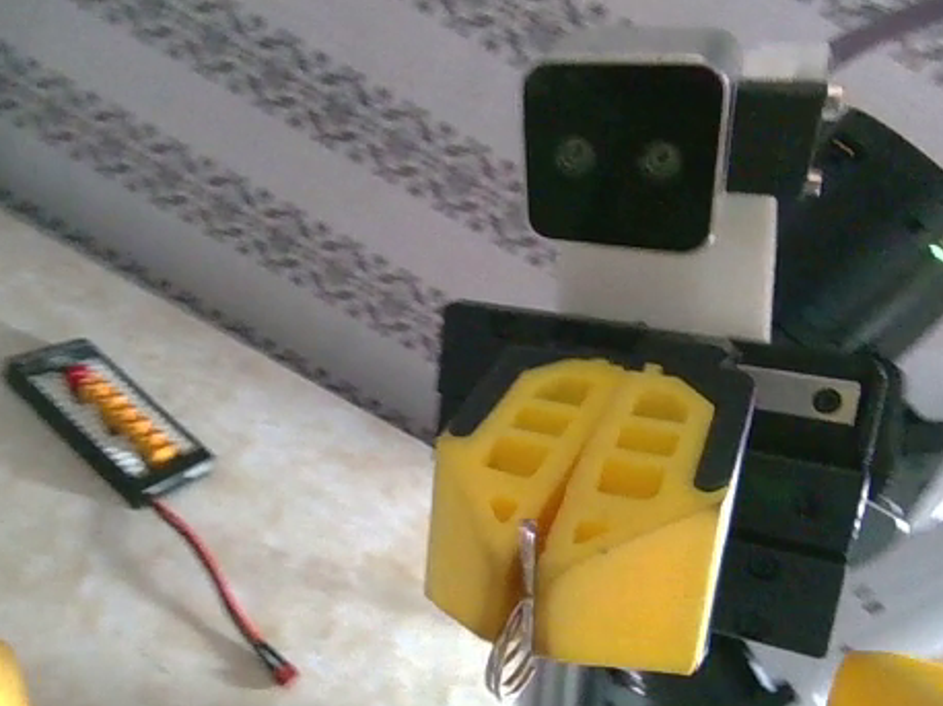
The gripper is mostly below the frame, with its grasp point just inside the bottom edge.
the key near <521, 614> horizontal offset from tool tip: Right by 0.015 m
